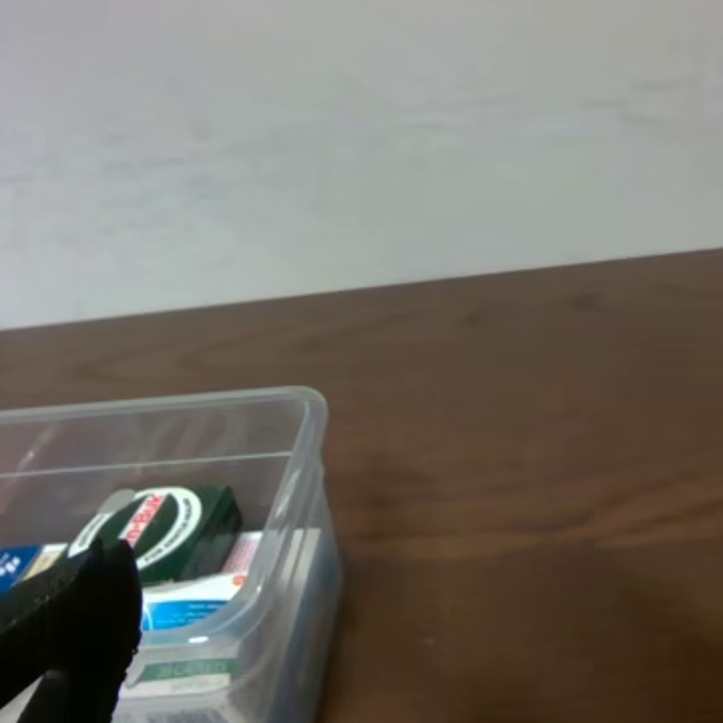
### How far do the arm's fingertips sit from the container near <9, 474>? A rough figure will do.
Around 31 cm, I'd say.

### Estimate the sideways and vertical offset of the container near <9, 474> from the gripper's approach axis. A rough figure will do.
It's 22 cm to the left and 11 cm down.

